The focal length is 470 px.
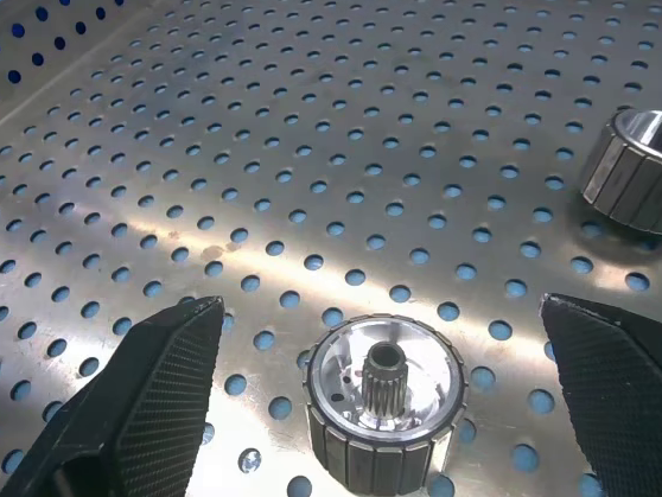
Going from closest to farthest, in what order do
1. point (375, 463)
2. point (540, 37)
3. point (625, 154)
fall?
point (375, 463) → point (625, 154) → point (540, 37)

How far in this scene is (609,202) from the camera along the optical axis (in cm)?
15.2

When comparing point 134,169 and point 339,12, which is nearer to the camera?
point 134,169

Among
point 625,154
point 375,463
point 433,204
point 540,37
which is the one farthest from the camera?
point 540,37

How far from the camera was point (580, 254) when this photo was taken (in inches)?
6.19

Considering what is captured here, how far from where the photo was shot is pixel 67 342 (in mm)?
155

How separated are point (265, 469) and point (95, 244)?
11.2cm

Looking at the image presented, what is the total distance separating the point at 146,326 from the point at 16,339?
11.1 centimetres

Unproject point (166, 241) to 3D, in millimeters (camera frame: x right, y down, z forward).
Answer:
(-63, -3, 179)

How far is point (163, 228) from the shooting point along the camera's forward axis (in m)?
0.184

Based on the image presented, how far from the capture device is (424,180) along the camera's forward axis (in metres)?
0.184

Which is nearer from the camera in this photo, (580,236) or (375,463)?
(375,463)

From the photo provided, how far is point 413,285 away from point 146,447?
107 millimetres

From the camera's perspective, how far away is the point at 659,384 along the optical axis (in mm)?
66

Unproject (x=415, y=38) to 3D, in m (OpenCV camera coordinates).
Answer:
(0.044, -0.109, 0.246)

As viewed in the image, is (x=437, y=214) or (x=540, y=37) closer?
(x=437, y=214)

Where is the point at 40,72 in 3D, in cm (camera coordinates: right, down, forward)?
(-16.0, -9.7, 25.7)

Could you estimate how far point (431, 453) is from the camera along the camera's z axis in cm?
10.1

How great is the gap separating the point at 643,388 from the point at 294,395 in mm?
91

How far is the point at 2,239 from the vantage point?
0.190 metres

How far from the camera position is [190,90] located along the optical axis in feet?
0.791

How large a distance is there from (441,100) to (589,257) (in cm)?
9.7

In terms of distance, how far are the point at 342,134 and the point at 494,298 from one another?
0.323ft
